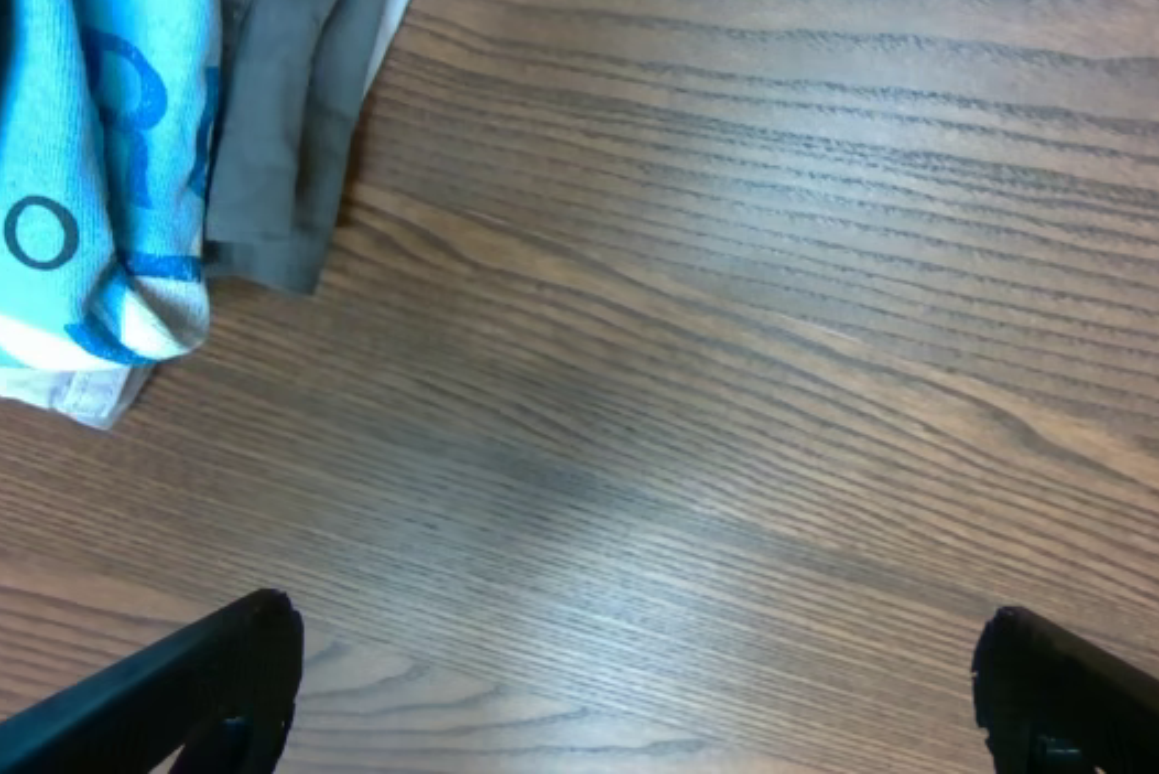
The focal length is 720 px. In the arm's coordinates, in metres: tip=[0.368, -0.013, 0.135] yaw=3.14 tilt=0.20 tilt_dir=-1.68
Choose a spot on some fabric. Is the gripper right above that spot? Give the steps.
Fabric: pixel (76, 289)
Going straight down, the gripper lands at: (632, 371)
Error right in the picture ≈ -0.112 m
Error up in the picture ≈ 0.038 m
Picture right, in the arm's axes = (cos(yaw), sin(yaw)) = (cos(3.14), sin(3.14)) = (-1.000, 0.002)
Picture up, in the arm's axes = (-sin(yaw), cos(yaw)) = (-0.002, -1.000)
Move = error right × picture right + error up × picture up = -0.112 × (-1.000, 0.002) + 0.038 × (-0.002, -1.000) = (0.112, -0.038) m
New position = tip + move = (0.368, -0.013) + (0.112, -0.038) = (0.480, -0.051) m
Distance to move = √(0.112² + (-0.038)²) = 0.118 m
Lined up (within 0.02 m)? 0.118 ≥ 0.02, so no
